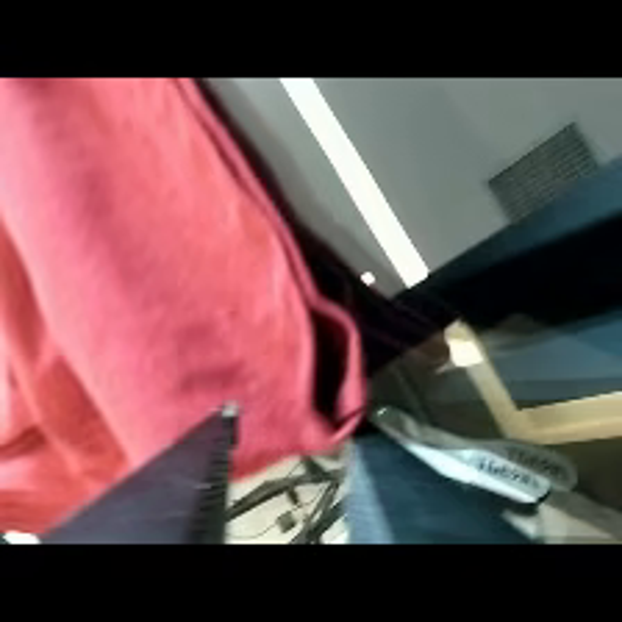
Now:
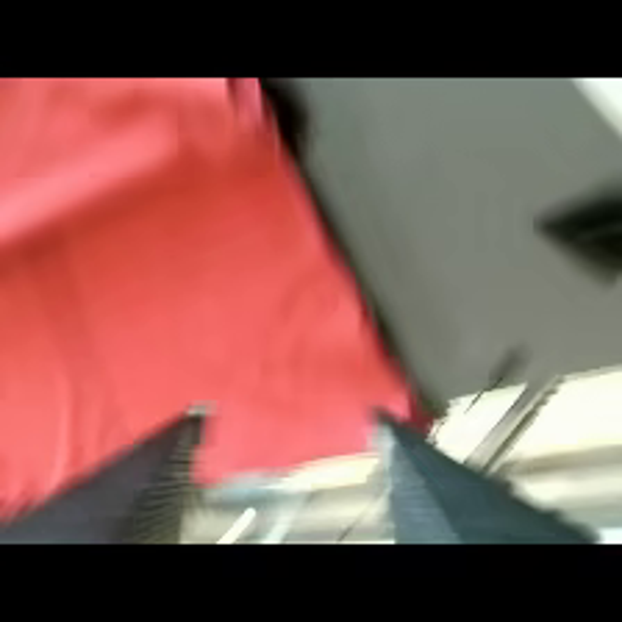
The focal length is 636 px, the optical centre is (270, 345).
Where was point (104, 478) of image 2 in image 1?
on the gripper
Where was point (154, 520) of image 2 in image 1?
on the gripper
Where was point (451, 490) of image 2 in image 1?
on the gripper
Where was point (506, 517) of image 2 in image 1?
on the gripper
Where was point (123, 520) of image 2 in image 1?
on the gripper
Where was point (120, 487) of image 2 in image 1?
on the gripper
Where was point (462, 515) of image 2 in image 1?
on the gripper
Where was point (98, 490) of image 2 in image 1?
on the gripper
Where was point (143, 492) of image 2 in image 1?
on the gripper
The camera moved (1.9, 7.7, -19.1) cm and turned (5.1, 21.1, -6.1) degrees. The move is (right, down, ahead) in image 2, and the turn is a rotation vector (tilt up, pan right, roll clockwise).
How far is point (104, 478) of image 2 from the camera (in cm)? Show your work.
Match in image 1: it moves with the camera, so can't triangulate
Estimated depth ≈ 12.0 cm
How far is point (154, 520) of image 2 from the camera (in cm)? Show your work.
Match in image 1: it moves with the camera, so can't triangulate
Estimated depth ≈ 12.6 cm
